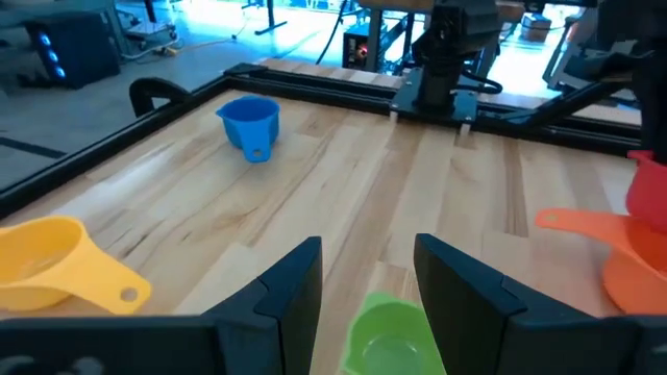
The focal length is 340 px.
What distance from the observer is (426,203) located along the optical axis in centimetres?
37.1

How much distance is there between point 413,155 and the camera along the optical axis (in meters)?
0.450

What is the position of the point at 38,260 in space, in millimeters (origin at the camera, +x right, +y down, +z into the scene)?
(-251, 59, 281)

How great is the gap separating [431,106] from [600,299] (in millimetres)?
335

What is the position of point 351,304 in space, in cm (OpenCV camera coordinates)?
(1.2, 9.1, 26.9)

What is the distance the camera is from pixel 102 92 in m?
2.866

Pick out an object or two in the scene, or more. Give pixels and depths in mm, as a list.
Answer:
- green cup [392,333]: 235 mm

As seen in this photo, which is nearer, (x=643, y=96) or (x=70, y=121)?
(x=643, y=96)

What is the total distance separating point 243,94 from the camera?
1.996 feet

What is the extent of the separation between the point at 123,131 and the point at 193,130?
0.291 feet

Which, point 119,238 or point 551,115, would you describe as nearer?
point 119,238

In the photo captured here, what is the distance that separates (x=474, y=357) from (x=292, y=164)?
14.83 inches

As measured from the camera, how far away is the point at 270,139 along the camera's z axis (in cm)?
42.1

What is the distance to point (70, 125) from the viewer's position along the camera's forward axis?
2357mm

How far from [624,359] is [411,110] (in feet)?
1.636

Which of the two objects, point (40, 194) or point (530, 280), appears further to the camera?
point (40, 194)

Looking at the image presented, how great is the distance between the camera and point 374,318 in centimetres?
23.0

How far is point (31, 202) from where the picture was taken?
358mm
